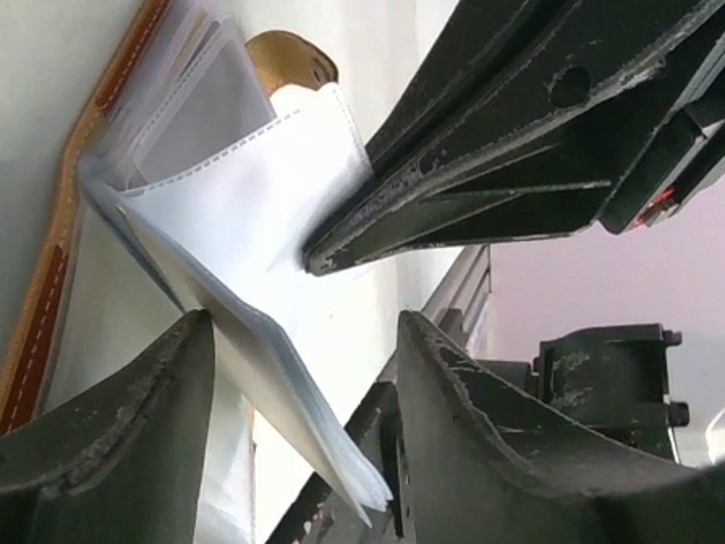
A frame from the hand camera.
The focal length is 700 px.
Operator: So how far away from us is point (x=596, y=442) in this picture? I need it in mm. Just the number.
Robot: 82
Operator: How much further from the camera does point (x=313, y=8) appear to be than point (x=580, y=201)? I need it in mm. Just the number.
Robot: 92
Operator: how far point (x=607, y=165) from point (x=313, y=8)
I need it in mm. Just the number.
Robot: 161
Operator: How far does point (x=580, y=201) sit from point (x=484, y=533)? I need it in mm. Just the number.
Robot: 141
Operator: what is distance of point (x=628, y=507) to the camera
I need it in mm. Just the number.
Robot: 45
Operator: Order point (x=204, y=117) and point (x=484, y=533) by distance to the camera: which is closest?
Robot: point (x=484, y=533)
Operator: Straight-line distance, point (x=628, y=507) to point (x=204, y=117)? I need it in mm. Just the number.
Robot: 149
